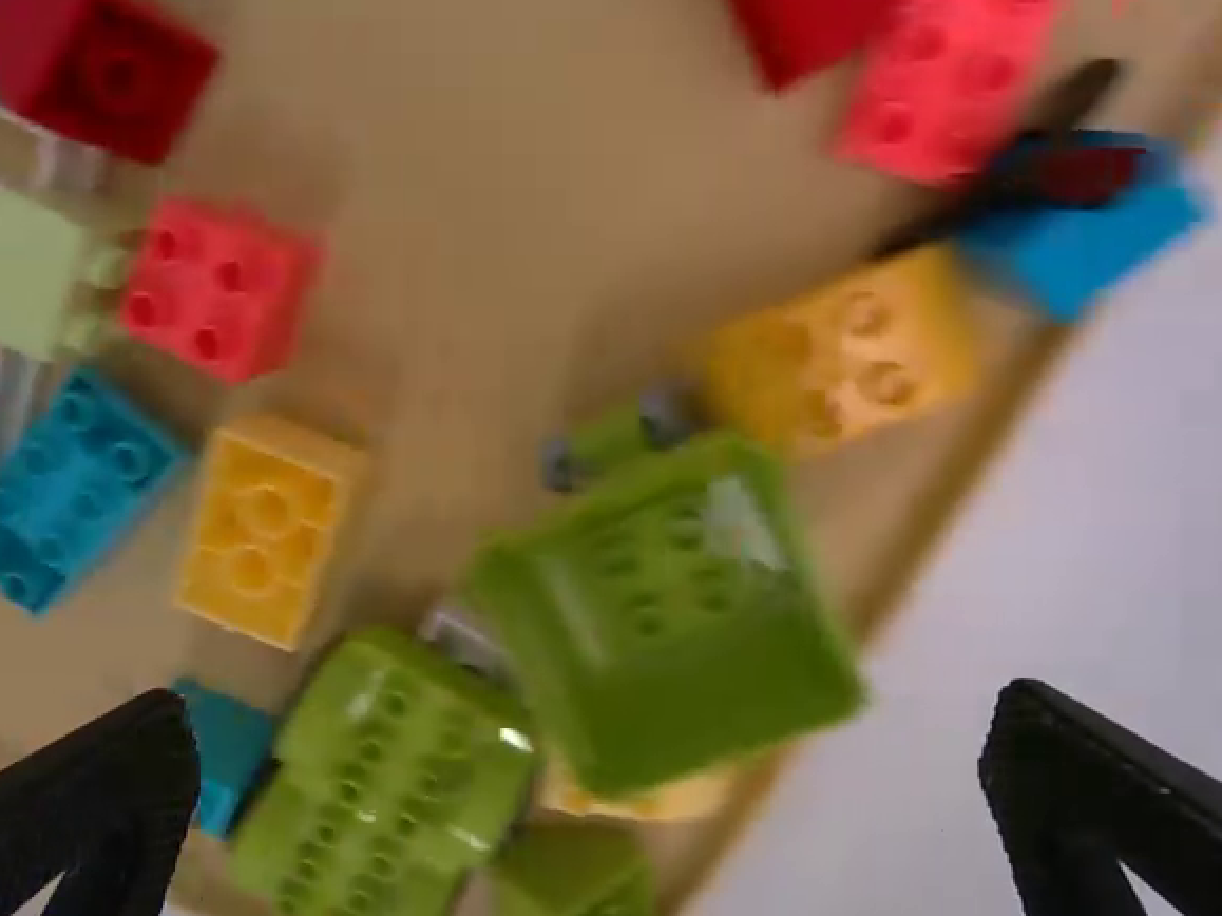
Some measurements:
length of the yellow block seen at (279, 482): 2 inches
measured depth of the yellow block seen at (279, 482): 8 inches
camera-to-pale green block seen at (53, 254) distance: 7 inches
